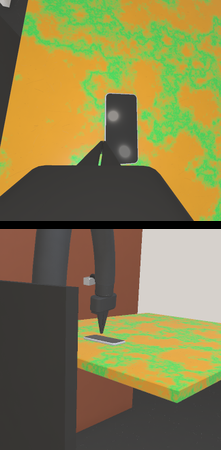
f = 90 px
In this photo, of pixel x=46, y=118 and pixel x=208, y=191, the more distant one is pixel x=208, y=191.
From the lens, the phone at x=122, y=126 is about 19 centimetres away.
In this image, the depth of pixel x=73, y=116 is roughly 19 centimetres.
